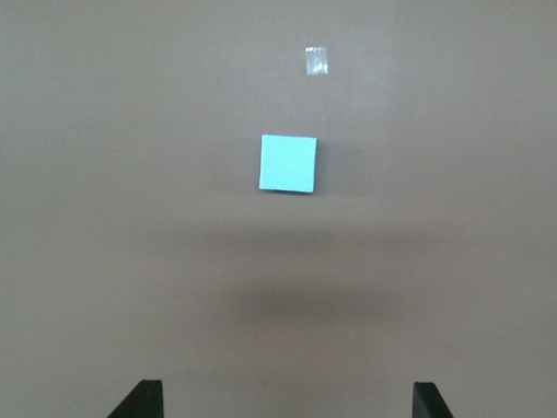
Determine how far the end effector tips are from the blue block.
roughly 34.1 cm

